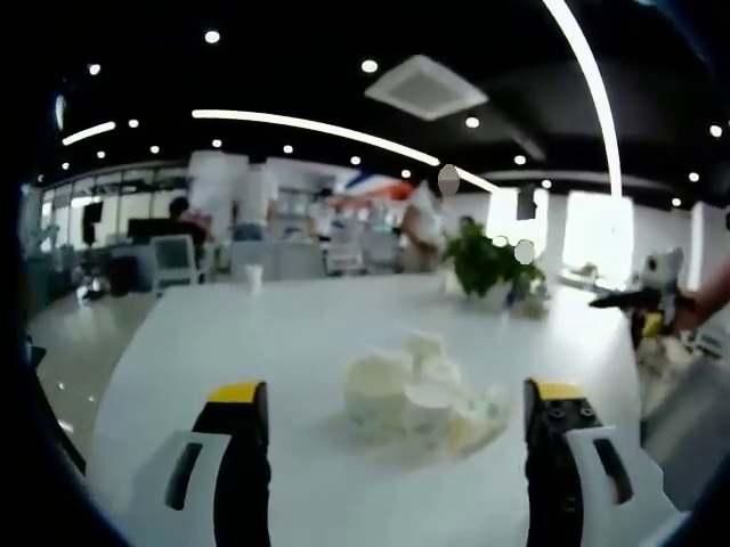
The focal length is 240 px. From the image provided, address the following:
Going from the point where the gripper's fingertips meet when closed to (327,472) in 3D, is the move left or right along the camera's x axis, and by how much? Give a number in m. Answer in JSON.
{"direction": "left", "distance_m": 0.060}

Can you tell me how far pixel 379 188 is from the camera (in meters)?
5.61

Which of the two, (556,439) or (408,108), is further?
(408,108)

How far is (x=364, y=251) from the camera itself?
2.61 meters

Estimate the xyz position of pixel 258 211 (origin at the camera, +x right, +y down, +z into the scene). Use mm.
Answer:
(-1234, -640, 1998)

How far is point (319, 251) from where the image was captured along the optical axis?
3.653ft

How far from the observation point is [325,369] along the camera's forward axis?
385 millimetres

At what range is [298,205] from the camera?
4698 millimetres

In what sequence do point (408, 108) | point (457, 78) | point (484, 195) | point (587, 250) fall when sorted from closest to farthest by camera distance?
point (457, 78), point (408, 108), point (587, 250), point (484, 195)

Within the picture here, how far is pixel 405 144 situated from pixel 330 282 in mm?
4221

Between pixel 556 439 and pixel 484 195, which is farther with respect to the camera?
pixel 484 195

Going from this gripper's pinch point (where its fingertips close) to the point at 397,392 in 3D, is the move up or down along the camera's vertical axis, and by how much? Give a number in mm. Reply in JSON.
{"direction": "down", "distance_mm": 64}

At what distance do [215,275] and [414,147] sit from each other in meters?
4.20

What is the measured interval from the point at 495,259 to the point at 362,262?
1.94 metres

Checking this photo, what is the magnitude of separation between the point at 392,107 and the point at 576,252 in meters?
4.47

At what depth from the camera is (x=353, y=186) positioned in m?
5.33

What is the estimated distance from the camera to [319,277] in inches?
43.63

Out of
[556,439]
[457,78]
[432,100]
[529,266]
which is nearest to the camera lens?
[556,439]

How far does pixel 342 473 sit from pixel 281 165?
534.6 centimetres

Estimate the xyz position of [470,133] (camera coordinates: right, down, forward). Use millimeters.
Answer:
(1364, -2428, 3378)

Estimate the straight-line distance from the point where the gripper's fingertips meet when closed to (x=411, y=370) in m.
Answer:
0.19

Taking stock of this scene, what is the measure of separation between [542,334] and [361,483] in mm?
648

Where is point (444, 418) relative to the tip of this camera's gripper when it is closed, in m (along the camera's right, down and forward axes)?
(0.056, 0.085, 0.079)

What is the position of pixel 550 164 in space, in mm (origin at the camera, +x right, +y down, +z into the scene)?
(3107, -2202, 3534)

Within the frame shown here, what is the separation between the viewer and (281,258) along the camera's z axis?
1.00m

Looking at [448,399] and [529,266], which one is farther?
[529,266]

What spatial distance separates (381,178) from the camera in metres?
5.58
